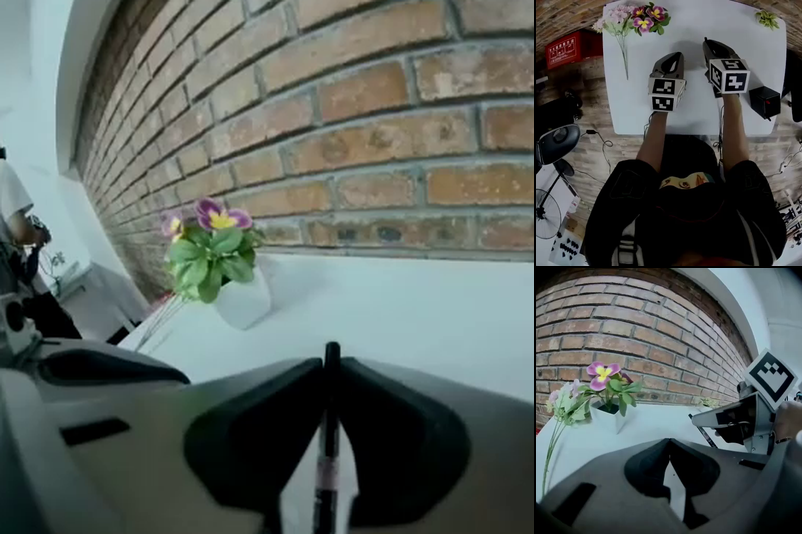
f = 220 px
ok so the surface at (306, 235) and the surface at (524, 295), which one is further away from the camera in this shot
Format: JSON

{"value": "surface at (306, 235)"}

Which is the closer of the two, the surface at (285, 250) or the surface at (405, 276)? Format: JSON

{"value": "surface at (405, 276)"}

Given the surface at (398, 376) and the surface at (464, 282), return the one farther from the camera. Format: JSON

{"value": "surface at (464, 282)"}

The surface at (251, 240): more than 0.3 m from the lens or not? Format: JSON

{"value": false}

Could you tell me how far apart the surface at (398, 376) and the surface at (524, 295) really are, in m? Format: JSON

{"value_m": 0.201}

